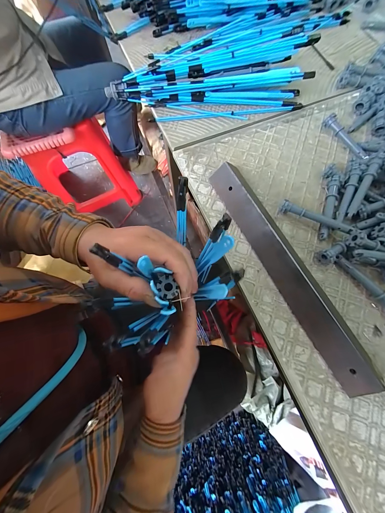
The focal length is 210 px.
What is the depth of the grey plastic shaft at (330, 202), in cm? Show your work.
Edges: (332, 165), (326, 239)
Physical size ≈ 10.5 cm
Size in pixels = √((332 − 326)² + (239 − 165)²) = 74 px
Depth = focal length × physical size / size in pixels = 210 × 10.5 / 74 = 29.8 cm
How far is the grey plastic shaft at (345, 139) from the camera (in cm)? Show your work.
Edges: (328, 116), (363, 159)
Physical size ≈ 8.9 cm
Size in pixels = √((363 − 328)² + (159 − 116)²) = 55 px
Depth = focal length × physical size / size in pixels = 210 × 8.9 / 55 = 34.0 cm
